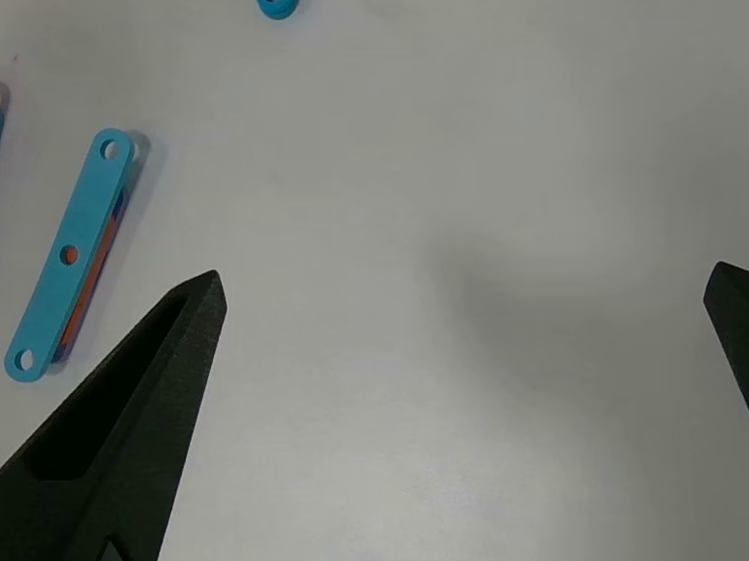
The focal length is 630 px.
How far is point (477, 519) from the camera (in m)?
0.245
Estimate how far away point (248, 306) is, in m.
0.271
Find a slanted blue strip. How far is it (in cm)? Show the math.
Position in the image: (104, 172)
Endpoints: (21, 380), (121, 130)
Span in the image = sqrt((121 - 21)**2 + (380 - 130)**2) = 269 px
Physical span ~ 11.7 cm
Depth = focal length * physical span / span in the image = 630 * 11.7 / 269 = 27.4 cm
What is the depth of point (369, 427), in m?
0.256
